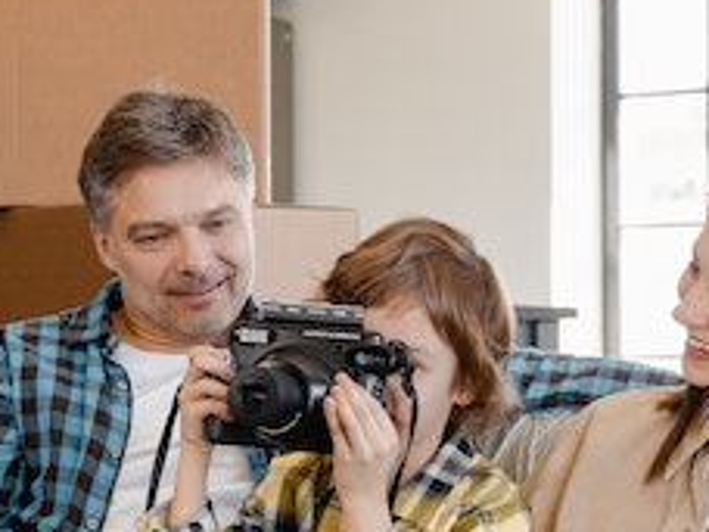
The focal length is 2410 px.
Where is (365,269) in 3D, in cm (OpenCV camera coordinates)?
(1, 0, 203)

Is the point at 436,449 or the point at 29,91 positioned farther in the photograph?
the point at 29,91

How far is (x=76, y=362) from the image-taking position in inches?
89.1

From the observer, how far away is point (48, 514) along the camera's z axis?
7.30ft

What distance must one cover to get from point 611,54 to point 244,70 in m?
3.79

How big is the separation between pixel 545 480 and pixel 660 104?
4.59 metres

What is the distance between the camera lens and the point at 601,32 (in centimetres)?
669

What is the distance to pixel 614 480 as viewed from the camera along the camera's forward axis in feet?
6.85

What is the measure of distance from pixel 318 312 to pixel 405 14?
15.8 ft

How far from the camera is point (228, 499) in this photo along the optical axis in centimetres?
215

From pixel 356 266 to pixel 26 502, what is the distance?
444 millimetres

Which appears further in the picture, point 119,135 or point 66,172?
point 66,172

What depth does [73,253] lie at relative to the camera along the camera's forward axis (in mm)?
2932

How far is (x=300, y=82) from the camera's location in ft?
22.7

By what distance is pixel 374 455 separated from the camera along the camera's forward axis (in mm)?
1909

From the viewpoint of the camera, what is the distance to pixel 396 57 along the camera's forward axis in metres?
6.73

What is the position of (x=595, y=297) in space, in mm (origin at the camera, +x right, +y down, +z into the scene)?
(661, 86, 6677)

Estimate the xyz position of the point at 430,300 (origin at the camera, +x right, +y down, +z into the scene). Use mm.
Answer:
(63, 29, 2026)

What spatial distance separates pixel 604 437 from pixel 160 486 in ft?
1.37

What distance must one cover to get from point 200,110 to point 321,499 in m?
0.45
